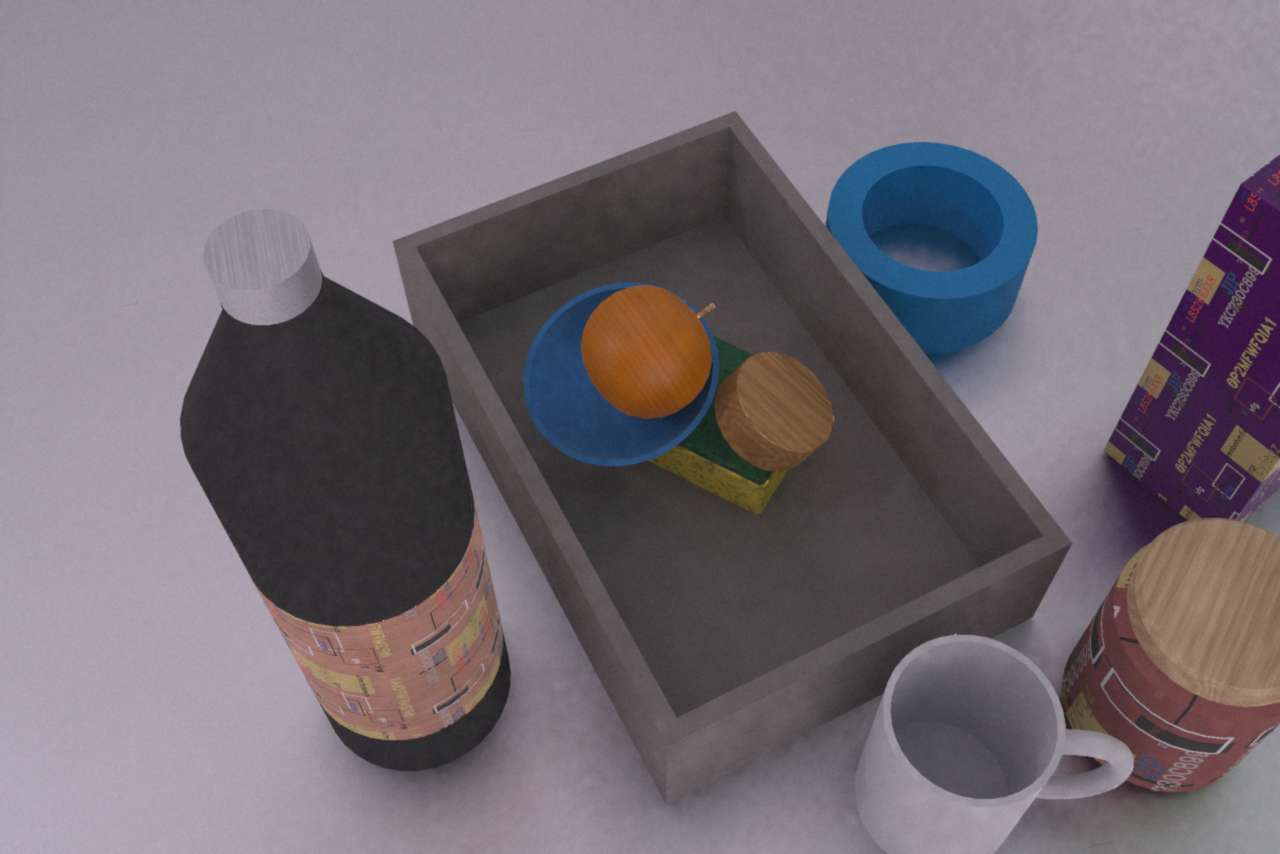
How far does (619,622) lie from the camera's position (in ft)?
1.901

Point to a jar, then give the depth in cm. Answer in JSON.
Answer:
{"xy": [1184, 654], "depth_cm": 53.0}

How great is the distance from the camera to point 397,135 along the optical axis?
33.13 inches

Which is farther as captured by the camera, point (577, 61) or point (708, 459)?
point (577, 61)

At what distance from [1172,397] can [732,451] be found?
20.9cm

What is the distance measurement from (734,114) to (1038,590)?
0.301m

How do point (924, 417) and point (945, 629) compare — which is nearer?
point (945, 629)

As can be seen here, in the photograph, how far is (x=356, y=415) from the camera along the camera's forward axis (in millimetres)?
418

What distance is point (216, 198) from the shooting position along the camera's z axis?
0.814 m

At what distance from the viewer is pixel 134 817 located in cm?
61.2

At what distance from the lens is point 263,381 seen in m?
0.404

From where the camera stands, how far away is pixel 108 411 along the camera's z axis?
2.400 feet

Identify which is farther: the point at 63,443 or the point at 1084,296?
the point at 1084,296

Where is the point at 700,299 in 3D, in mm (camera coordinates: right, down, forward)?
(34, -71, 765)

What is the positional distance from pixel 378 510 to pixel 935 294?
14.69 inches

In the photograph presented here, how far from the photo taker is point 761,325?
2.477ft

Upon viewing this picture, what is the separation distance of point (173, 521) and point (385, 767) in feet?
0.581

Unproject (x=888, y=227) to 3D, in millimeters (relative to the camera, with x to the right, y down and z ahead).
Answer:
(145, -116, 797)
